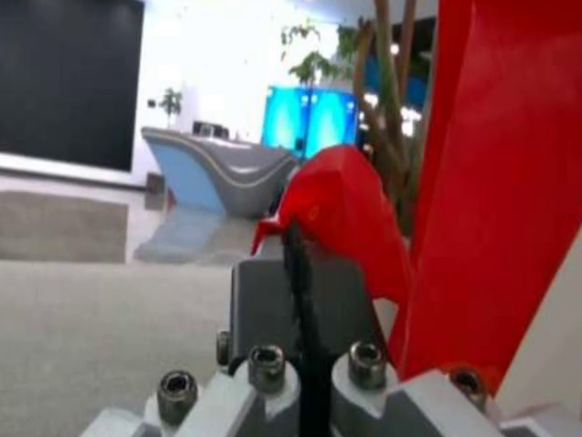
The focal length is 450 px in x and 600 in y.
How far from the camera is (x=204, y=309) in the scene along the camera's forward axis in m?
2.228

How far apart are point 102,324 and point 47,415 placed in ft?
2.156

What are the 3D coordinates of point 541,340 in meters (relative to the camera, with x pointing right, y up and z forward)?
(0.520, -0.194, 0.971)

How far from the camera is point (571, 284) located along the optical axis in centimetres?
93.6

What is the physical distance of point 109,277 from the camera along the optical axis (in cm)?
239.7

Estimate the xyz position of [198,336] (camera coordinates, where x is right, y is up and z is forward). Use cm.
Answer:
(-40.2, -38.3, 187.0)

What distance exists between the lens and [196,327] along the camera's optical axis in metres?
1.958

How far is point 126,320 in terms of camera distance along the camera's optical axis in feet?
6.154

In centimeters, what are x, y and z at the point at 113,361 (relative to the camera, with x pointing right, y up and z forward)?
(-62.4, -37.7, 149.0)

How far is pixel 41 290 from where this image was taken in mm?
1992

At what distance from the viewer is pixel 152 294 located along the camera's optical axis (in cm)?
227.7

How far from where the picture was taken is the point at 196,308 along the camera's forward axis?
223.3cm

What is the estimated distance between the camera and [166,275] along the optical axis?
105.25 inches
